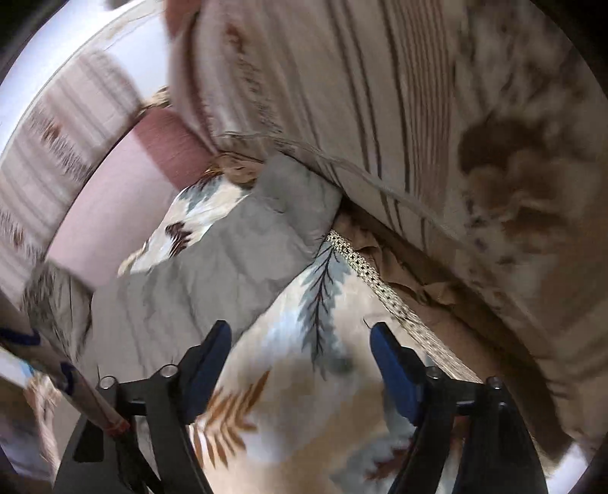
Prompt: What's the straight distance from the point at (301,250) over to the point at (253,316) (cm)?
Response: 7.6 cm

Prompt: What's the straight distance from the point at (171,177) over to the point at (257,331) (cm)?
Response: 38.4 cm

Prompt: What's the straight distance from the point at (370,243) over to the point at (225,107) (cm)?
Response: 27.6 cm

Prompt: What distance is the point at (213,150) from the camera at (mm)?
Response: 438 mm

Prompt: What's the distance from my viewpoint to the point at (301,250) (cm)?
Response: 21.6 cm

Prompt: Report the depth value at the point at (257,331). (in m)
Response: 0.206 m

